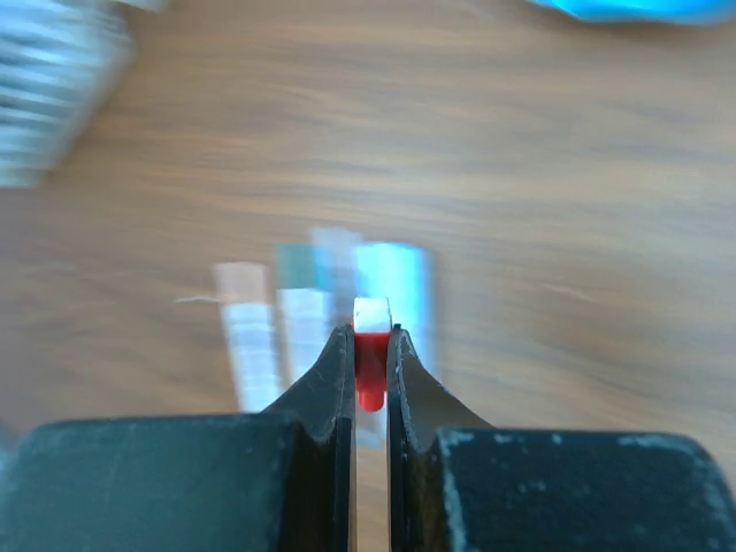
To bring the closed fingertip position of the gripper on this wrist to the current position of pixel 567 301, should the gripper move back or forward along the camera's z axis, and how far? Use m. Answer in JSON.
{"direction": "forward", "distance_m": 0.090}

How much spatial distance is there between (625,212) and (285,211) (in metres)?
0.222

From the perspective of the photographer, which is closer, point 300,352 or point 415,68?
point 415,68

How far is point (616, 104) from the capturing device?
226 mm

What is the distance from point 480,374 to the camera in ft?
0.865

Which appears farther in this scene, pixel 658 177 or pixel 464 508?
pixel 658 177

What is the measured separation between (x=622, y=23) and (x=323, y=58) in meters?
0.187

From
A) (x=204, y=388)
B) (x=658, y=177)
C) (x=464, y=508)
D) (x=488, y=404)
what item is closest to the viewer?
(x=464, y=508)

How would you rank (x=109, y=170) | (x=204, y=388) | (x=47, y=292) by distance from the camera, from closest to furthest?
(x=204, y=388), (x=109, y=170), (x=47, y=292)

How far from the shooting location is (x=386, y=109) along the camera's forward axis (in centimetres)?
29.1

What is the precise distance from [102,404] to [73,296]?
0.123m

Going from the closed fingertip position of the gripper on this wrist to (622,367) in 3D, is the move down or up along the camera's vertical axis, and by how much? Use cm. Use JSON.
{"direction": "down", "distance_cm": 2.5}

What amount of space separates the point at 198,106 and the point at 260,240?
5.42 inches

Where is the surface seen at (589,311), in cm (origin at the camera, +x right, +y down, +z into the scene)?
(11.0, 1.5, 23.4)

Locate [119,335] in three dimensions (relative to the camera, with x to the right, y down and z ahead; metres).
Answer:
(-0.256, 0.052, 0.444)

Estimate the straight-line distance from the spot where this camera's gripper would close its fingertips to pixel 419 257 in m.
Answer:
0.134

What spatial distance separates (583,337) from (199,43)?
0.376 metres

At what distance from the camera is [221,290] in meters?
0.370

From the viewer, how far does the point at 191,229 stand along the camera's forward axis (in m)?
0.387

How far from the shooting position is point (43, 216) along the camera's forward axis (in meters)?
0.517

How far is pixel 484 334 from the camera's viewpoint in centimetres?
26.2

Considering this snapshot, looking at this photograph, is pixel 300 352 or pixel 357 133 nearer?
pixel 357 133

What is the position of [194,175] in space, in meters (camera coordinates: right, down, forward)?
(-0.156, -0.092, 0.384)

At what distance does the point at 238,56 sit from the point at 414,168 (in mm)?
188

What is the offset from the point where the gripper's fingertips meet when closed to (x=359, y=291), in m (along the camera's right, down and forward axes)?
(-0.010, -0.012, 0.152)

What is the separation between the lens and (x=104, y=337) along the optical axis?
45.8 centimetres

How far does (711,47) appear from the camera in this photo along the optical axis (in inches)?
8.14
